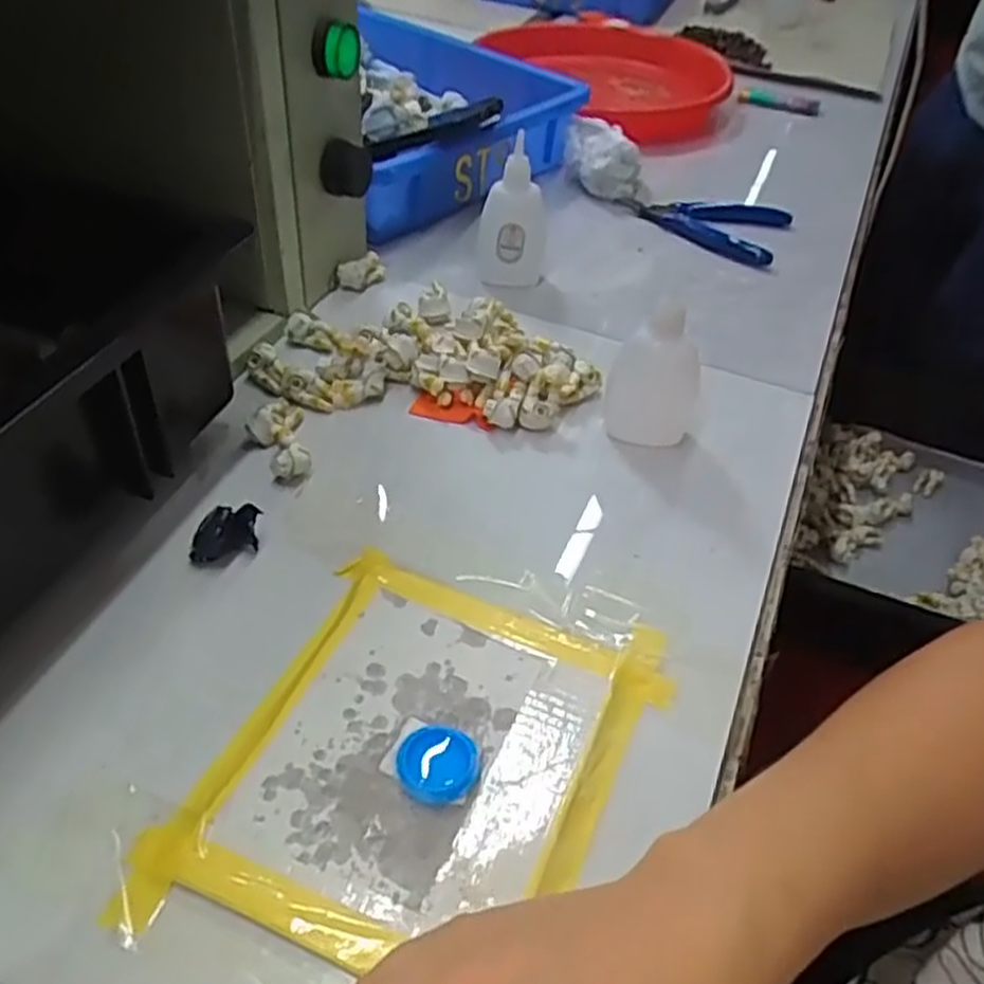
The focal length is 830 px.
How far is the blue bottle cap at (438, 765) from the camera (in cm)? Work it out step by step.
Opposite edges: (395, 765), (480, 765)
True span ≈ 3.1 cm
Apparent span = 480 − 395 = 85 px
Depth = focal length × true span / apparent span = 830 × 3.1 / 85 = 30.3 cm
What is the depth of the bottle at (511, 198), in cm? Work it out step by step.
Opposite edges: (520, 130), (519, 287)
True span ≈ 10.1 cm
Apparent span = √((520 − 519)² + (287 − 130)²) = 157 px
Depth = focal length × true span / apparent span = 830 × 10.1 / 157 = 53.4 cm
